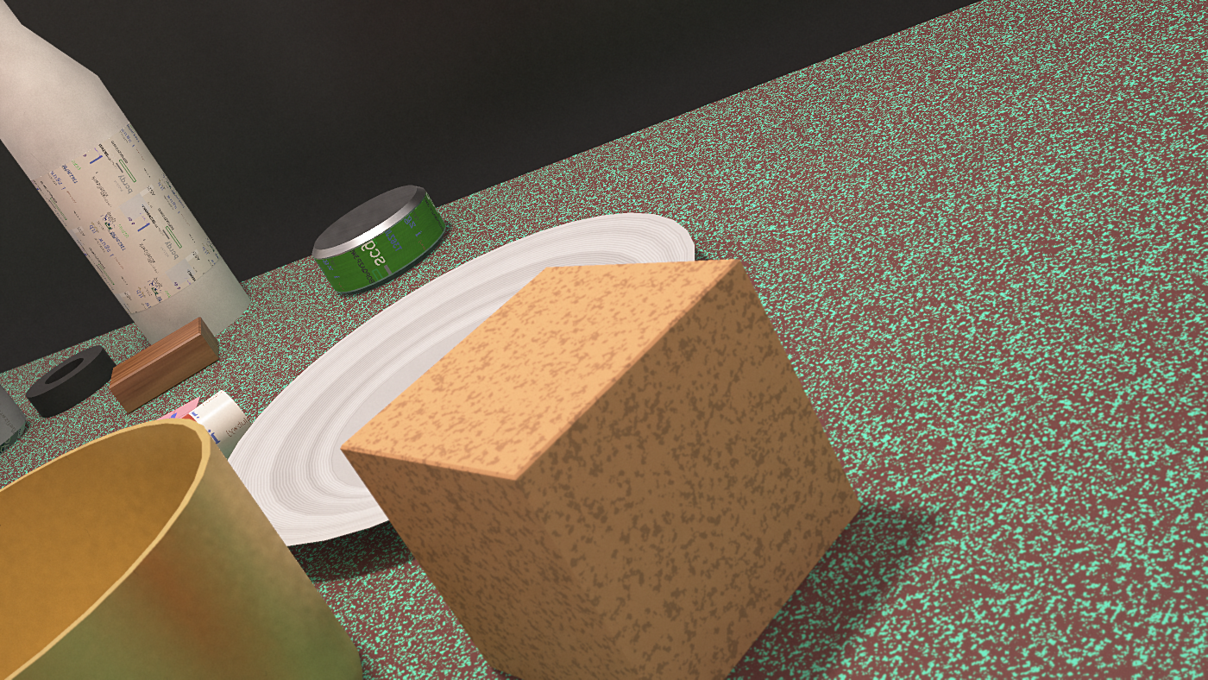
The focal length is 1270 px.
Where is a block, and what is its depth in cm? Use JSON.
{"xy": [164, 365], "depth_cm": 82.9}
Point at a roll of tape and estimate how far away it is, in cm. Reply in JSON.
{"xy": [71, 381], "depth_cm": 91.0}
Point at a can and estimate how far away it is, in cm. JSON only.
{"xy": [379, 240], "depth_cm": 79.4}
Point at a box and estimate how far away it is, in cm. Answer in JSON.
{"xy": [612, 474], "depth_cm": 31.8}
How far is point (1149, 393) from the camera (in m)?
0.36
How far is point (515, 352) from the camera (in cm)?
36.3
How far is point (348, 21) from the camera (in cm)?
95.4
